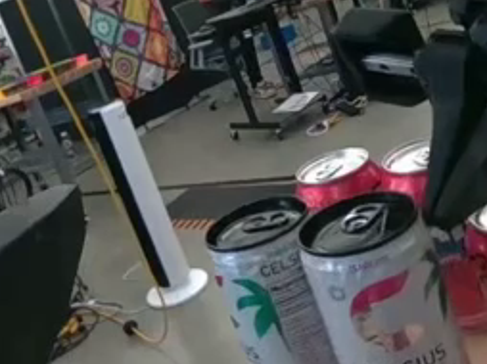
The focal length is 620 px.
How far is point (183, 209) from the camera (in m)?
3.681
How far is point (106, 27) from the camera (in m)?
5.736
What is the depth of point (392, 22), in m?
0.322
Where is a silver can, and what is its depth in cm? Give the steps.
Location: (371, 263)
Opposite edges: (326, 323), (443, 285)
Size in pixels = √((443 − 326)² + (323 − 285)²) = 123 px
Physical size ≈ 5.3 cm
Distance = focal length × physical size ÷ size in pixels = 620 × 5.3 ÷ 123 = 26.7 cm
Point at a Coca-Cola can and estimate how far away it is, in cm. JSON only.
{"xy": [405, 163], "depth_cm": 40.2}
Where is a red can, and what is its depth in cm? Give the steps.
Location: (342, 175)
Opposite edges: (296, 190), (374, 163)
Size in pixels = √((374 − 296)² + (190 − 163)²) = 83 px
Physical size ≈ 5.7 cm
Distance = focal length × physical size ÷ size in pixels = 620 × 5.7 ÷ 83 = 42.6 cm
